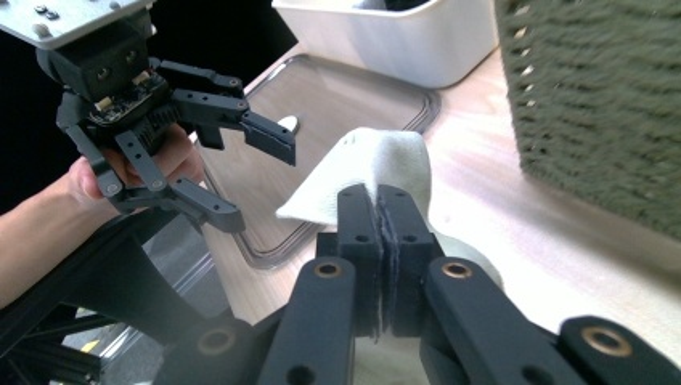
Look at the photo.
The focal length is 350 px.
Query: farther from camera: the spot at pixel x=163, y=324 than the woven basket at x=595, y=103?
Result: Yes.
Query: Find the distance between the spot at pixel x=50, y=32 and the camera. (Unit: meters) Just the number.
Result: 0.17
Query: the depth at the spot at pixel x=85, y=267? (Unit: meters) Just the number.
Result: 0.36
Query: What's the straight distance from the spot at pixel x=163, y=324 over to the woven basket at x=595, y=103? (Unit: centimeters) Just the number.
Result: 52
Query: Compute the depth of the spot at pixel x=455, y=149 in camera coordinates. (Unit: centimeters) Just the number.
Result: 25
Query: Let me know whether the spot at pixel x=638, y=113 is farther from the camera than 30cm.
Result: No.
